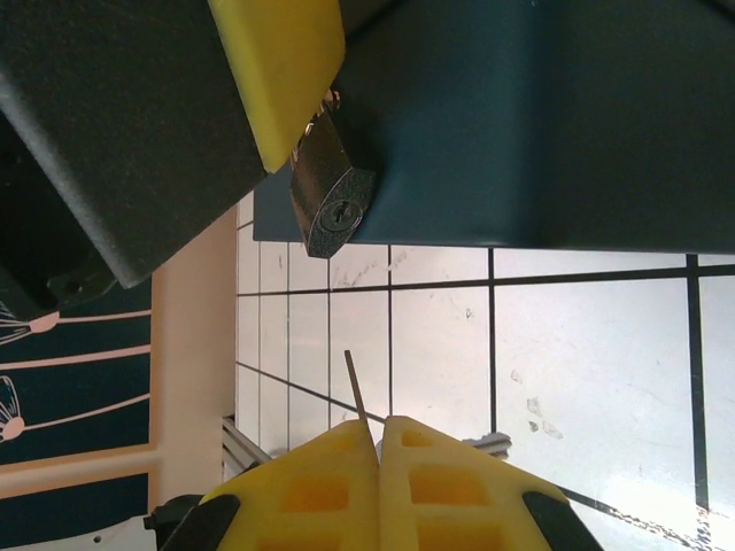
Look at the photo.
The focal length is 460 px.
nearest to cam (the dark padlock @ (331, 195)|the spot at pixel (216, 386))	the dark padlock @ (331, 195)
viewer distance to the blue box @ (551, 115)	9cm
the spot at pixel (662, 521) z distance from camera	17cm
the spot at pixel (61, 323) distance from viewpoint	63cm
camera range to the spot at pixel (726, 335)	16cm
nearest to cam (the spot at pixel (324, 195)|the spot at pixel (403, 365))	the spot at pixel (324, 195)
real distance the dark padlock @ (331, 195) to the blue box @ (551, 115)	6cm
